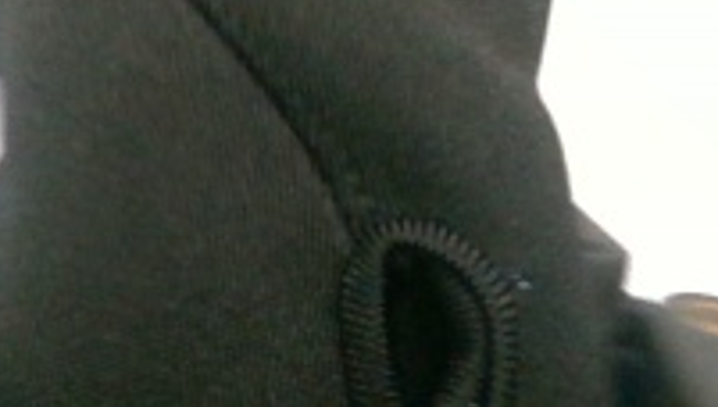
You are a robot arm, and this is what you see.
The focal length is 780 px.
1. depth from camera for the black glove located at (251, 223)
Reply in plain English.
Close to 7.7 cm.
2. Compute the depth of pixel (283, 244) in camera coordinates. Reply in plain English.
I'd estimate 7.7 cm.
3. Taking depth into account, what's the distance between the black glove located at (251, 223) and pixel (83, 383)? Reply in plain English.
Approximately 2.3 cm.
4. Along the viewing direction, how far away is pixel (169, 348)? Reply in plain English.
That's 7.4 cm.
